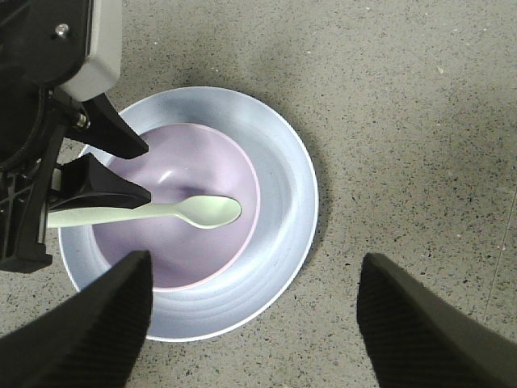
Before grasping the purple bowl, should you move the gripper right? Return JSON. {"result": false}
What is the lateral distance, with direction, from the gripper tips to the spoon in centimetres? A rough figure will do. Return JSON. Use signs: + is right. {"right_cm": -4}
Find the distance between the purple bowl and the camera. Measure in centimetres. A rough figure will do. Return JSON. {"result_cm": 35}
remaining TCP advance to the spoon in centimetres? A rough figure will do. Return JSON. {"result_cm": 20}
